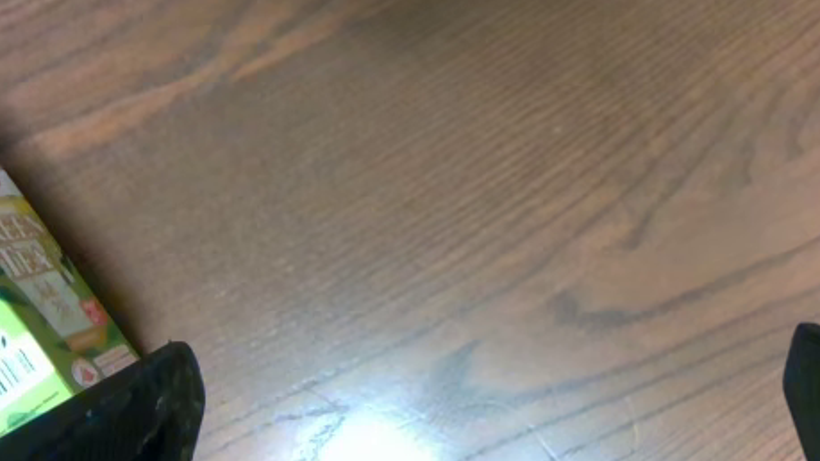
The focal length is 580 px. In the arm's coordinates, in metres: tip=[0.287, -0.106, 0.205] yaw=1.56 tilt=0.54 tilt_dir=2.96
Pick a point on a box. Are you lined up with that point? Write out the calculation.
Box: at (18, 338)
Where the gripper would land: (442, 279)
Gap right in the image ≈ -0.175 m
Gap up in the image ≈ -0.020 m
Image right, in the arm's axes = (cos(yaw), sin(yaw)) = (cos(1.56), sin(1.56)) = (0.011, 1.000)
Image up, in the arm's axes = (-sin(yaw), cos(yaw)) = (-1.000, 0.011)
Move = gap right * image right + gap up * image up = -0.175 * (0.011, 1.000) + (-0.020) * (-1.000, 0.011) = (0.018, -0.175) m
Goal = tip + move = (0.287, -0.106) + (0.018, -0.175) = (0.305, -0.281) m
Distance to move = sqrt(0.018^2 + (-0.175)^2) = 0.176 m
Lined up (within 0.02 m)? 0.176 >= 0.02, so no
